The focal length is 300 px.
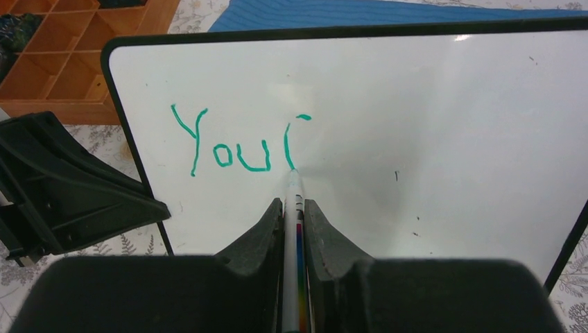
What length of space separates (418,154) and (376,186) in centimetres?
3.2

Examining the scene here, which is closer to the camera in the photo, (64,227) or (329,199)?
(329,199)

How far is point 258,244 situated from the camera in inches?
3.49

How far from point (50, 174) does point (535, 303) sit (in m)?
0.267

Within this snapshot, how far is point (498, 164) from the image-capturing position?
0.549 ft

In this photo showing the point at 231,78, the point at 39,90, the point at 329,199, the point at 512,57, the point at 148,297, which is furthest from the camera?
the point at 39,90

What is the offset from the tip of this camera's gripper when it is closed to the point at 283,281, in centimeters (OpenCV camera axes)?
(-0.4, 1.7, -5.4)

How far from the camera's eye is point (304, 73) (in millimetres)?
164

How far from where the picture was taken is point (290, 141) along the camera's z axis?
0.186 meters

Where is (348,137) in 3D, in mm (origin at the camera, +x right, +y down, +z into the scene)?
(30, -19, 176)

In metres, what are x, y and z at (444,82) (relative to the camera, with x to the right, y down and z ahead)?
(0.076, -0.045, 0.153)

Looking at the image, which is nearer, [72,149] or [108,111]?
[72,149]

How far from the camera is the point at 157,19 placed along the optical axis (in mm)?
452

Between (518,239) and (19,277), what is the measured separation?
1.582 feet

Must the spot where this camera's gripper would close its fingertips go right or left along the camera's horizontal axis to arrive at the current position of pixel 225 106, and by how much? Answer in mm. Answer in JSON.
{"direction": "left", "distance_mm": 44}

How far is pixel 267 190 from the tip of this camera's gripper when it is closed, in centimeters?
6.2

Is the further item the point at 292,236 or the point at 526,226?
the point at 526,226

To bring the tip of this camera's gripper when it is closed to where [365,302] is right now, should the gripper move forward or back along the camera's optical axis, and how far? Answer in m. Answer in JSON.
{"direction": "back", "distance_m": 0.116}

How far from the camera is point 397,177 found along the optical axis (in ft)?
0.599

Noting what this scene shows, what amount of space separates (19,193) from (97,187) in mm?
46

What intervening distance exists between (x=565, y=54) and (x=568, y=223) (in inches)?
3.94

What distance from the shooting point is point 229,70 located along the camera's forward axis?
0.173 m

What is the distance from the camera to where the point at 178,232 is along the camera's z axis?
0.850 ft

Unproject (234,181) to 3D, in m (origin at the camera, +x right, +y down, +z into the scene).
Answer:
(-0.044, 0.008, 0.212)

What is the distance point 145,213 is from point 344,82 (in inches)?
7.42

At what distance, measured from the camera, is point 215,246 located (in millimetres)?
254

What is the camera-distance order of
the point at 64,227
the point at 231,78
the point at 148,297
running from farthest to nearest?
the point at 64,227, the point at 231,78, the point at 148,297
